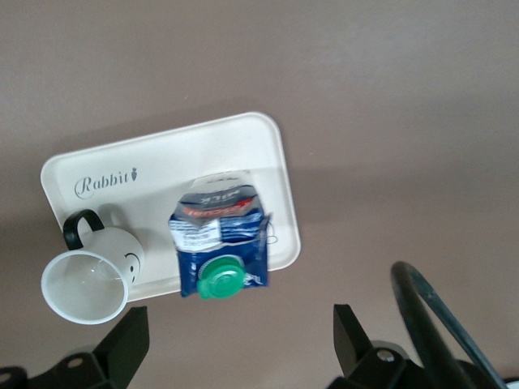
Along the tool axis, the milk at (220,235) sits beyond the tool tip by 122 mm.
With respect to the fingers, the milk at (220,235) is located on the left.
